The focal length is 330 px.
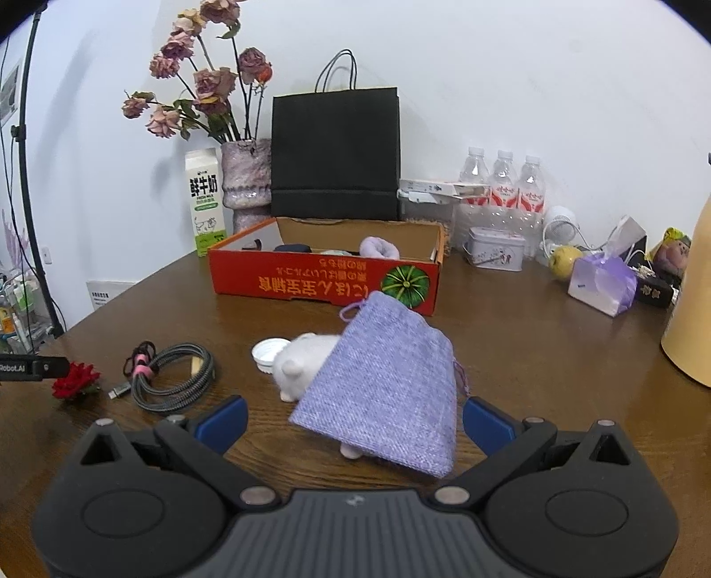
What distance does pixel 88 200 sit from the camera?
83.6 cm

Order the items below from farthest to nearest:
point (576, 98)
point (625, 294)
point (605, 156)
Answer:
1. point (605, 156)
2. point (576, 98)
3. point (625, 294)

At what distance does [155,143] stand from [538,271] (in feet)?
3.336

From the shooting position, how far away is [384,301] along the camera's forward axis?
0.270 m

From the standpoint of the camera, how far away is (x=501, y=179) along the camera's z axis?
0.585 metres

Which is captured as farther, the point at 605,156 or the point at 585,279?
the point at 605,156

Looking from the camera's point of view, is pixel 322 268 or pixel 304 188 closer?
pixel 322 268

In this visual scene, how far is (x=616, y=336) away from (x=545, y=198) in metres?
0.379

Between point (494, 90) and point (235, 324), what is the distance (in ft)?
2.154

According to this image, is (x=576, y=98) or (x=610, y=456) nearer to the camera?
(x=610, y=456)

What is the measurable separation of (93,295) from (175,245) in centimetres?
58.6

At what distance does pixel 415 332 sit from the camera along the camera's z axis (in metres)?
0.256

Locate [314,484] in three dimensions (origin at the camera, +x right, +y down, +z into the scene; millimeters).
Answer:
(-27, 108, 198)

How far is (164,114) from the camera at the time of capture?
0.464 meters

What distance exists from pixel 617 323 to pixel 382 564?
525 mm

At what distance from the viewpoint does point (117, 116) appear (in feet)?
2.218

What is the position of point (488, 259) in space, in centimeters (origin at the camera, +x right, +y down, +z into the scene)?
(23.8, -11.1, 56.0)

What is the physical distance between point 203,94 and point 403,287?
1.641 ft

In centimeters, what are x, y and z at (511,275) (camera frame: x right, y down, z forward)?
(27.6, -8.1, 54.1)

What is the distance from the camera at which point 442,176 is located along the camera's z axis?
2.073 feet

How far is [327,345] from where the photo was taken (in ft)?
0.836

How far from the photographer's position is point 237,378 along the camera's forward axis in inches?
11.63

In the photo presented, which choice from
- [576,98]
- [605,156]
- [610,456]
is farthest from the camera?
[605,156]
